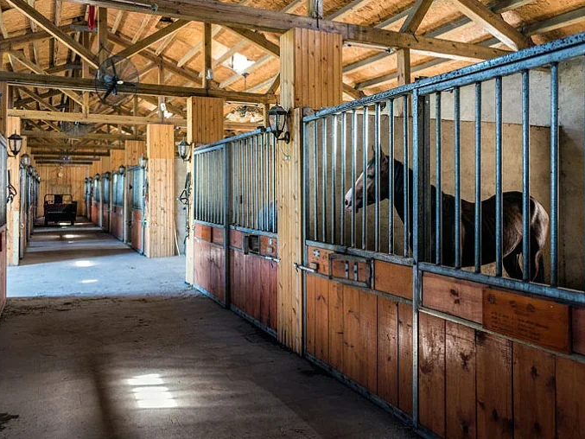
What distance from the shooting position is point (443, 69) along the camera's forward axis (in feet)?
25.1

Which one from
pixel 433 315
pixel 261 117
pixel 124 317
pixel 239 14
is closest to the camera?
pixel 433 315

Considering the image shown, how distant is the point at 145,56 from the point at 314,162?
8161 millimetres

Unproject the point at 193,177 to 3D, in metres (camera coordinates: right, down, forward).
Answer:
(-1.30, -0.55, 6.54)

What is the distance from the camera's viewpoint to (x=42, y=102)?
11314mm

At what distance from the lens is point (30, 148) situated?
1857 centimetres

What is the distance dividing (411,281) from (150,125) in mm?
8196

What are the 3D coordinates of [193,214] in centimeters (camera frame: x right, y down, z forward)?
(-133, -6, 663)

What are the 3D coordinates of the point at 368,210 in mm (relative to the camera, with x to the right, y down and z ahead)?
(575, -69, 3794)

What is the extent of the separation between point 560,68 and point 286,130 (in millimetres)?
2948

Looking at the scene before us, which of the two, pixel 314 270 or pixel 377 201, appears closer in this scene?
pixel 377 201

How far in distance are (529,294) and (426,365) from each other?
725 mm

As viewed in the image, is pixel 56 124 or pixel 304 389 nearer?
pixel 304 389

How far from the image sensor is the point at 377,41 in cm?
447

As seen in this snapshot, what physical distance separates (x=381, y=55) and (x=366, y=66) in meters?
0.62

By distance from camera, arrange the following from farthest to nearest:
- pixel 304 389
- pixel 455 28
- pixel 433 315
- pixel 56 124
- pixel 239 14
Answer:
pixel 56 124 > pixel 455 28 > pixel 239 14 > pixel 304 389 > pixel 433 315

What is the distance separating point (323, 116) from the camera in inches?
133

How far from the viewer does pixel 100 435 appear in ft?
7.91

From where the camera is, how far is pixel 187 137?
6995mm

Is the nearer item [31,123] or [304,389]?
[304,389]

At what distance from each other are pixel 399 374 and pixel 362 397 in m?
0.40

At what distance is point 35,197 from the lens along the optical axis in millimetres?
17331

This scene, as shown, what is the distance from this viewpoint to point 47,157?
22.6 m
